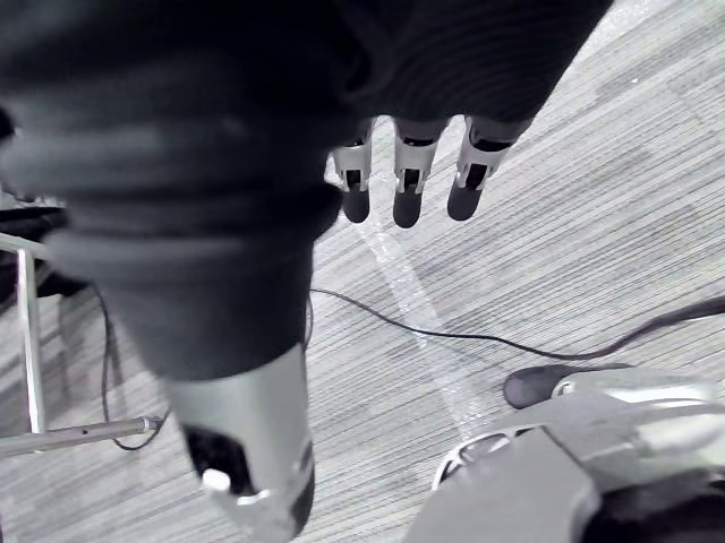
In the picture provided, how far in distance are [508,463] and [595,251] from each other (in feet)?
1.656

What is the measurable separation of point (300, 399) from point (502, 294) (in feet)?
1.878

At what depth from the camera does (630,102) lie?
0.572 meters

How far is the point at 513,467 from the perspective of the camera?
0.172m

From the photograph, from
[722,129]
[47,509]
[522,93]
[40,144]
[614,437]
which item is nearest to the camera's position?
[40,144]

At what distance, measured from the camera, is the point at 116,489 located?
84.3cm

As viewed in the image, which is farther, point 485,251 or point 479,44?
point 485,251

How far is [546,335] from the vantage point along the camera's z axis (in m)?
0.555

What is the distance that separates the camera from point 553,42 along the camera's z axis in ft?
0.221

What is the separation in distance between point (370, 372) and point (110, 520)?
30.95 inches

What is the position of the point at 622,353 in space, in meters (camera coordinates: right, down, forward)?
(0.409, 0.106, 0.523)

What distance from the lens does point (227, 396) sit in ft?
0.231

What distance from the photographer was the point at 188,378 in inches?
2.76

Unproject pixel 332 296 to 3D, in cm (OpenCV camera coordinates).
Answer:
(-4.4, 2.6, 69.2)

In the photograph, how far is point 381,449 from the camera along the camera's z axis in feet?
2.050

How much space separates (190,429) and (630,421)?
21.1cm

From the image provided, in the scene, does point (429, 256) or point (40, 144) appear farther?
point (429, 256)

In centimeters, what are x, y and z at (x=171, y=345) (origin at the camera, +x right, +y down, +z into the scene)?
(-3.7, 1.2, 6.9)

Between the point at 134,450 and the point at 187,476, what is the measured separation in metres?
0.178

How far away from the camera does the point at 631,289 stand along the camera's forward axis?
0.527 meters

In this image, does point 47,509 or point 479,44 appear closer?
point 479,44

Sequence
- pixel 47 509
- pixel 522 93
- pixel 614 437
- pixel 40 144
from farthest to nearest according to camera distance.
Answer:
pixel 47 509, pixel 614 437, pixel 522 93, pixel 40 144

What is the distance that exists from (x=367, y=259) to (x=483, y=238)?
215mm
